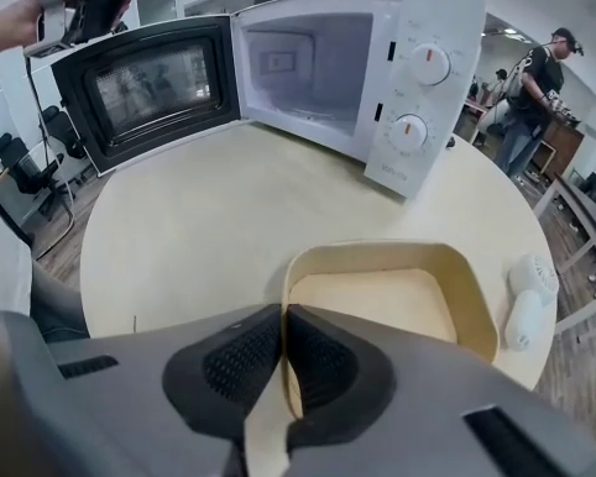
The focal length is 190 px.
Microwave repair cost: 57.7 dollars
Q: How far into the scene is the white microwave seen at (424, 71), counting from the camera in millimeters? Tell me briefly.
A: 112 mm or so.
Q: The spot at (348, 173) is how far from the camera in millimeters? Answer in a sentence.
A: The camera is 276 mm from the spot at (348, 173).
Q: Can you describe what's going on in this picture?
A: A gripper is at the rim of a shallow tray on a round, pale table, with a microwave at the back and a white object off to the right. Behind the table is a room with a wood-look floor, dark chairs and a person in a cap standing on the right.
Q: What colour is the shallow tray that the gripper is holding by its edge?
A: Pale yellow or cream
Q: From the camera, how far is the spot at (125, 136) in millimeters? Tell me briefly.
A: 251 mm or so.
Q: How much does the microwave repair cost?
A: The microwave repair costs 57.7 dollars.
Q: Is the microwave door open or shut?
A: Open
